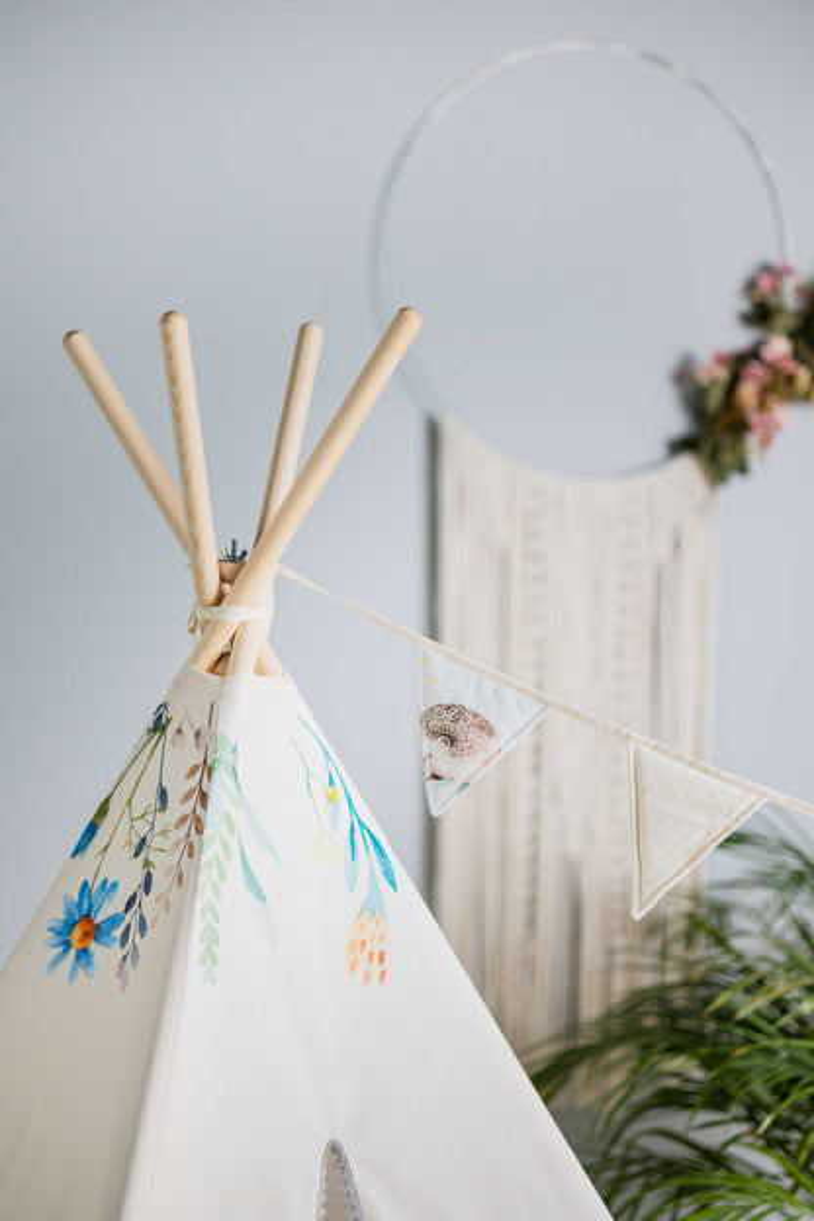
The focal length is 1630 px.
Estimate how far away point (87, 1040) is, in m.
1.327
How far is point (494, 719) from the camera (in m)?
1.507
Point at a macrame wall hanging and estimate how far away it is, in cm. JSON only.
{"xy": [566, 636], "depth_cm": 206.0}
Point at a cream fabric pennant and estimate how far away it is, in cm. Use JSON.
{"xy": [676, 822], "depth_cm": 138.4}
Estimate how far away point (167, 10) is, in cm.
182.7
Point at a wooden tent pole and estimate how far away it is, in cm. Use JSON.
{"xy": [312, 482], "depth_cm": 142.3}
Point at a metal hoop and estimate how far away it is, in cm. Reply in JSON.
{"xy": [494, 71], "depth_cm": 199.6}
